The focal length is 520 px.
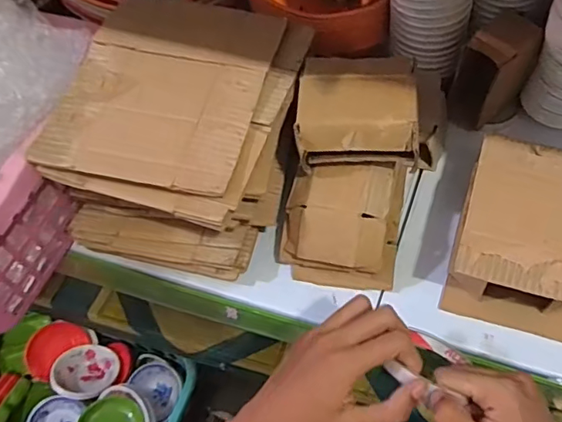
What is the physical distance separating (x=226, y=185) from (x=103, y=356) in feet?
1.719

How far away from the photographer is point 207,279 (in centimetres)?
52.8

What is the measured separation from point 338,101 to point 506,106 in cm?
25.7

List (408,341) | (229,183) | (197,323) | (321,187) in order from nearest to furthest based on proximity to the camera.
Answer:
1. (408,341)
2. (229,183)
3. (321,187)
4. (197,323)

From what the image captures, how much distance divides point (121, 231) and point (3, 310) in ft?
0.399

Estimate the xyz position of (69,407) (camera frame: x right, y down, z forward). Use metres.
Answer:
(-0.293, 0.279, 0.763)

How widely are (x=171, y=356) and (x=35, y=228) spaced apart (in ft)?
1.115

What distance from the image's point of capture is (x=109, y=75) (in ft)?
1.558

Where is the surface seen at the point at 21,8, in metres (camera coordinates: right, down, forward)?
(-0.246, -0.194, 0.550)

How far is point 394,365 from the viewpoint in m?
0.356

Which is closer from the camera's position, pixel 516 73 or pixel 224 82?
pixel 224 82

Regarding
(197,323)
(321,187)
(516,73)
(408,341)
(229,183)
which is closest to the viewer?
(408,341)

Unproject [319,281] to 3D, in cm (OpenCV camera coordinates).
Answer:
(3.9, 7.0, 50.5)

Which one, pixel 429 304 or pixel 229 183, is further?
pixel 429 304

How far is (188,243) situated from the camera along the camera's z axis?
507 mm

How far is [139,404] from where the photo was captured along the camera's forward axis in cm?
72.9

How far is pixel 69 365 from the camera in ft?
2.630

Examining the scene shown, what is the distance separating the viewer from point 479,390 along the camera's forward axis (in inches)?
13.06

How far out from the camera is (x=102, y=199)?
490 millimetres

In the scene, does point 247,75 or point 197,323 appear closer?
point 247,75

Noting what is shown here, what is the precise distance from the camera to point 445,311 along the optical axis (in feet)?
1.559

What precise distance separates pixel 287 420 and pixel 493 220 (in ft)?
0.795

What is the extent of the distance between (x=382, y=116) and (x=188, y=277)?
25.1cm
